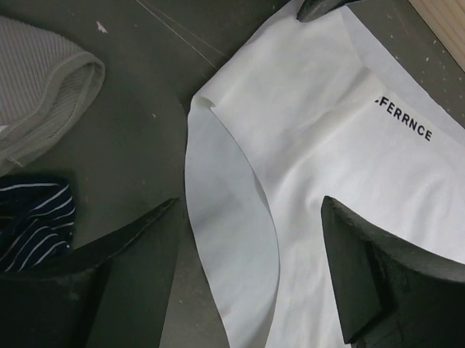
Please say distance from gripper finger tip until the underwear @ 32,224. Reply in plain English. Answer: The gap between the jaw tips and the underwear @ 32,224 is about 9.9 cm.
